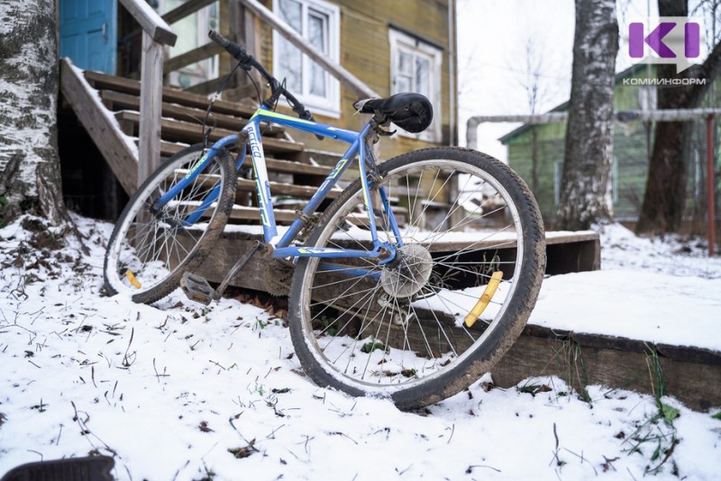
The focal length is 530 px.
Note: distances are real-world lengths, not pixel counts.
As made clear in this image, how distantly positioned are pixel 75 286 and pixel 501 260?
226 centimetres

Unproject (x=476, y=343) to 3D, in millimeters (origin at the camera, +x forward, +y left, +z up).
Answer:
(1586, -350, -312)

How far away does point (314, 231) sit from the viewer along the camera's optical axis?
2.09m

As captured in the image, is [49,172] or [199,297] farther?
[49,172]

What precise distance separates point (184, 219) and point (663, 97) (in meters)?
8.26

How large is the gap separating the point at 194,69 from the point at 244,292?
4.95m

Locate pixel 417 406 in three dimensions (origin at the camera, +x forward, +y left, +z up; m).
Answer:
(1.63, -0.18, -0.52)

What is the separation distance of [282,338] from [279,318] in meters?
0.21

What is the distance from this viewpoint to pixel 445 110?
32.6ft

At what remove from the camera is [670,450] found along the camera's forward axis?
1380 millimetres

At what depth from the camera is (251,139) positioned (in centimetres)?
249

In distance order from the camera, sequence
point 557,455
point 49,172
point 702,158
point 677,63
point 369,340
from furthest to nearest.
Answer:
point 702,158 > point 677,63 > point 49,172 > point 369,340 > point 557,455

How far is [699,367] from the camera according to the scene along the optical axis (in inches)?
59.2

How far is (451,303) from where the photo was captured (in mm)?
2004

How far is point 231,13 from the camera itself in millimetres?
4797

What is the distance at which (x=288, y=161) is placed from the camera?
13.6ft

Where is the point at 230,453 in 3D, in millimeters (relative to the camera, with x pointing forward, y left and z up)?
(1379, 342, -559)

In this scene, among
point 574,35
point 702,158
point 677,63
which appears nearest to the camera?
point 574,35

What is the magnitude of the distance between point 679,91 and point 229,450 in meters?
9.11

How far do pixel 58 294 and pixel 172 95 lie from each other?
92.1 inches

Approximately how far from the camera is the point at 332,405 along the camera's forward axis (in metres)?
1.70

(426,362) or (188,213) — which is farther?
(188,213)

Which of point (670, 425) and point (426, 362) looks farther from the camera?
point (426, 362)
